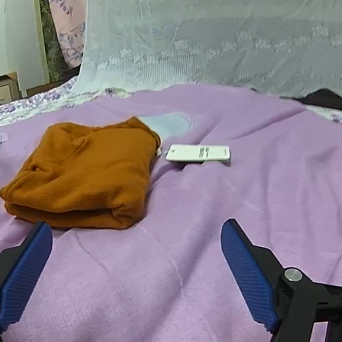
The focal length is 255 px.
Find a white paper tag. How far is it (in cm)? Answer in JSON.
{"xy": [198, 153], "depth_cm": 32.9}
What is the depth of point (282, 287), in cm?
6.7
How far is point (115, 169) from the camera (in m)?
0.24
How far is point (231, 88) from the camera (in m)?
0.61
